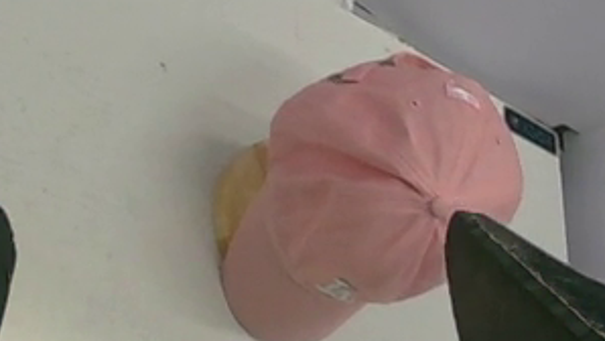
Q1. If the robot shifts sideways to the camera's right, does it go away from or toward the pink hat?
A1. toward

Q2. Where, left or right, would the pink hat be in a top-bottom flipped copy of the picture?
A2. right

